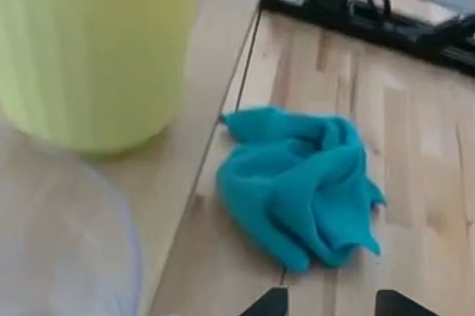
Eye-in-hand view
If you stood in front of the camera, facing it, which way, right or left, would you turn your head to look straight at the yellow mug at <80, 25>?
right
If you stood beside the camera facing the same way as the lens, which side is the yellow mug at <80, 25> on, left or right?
left
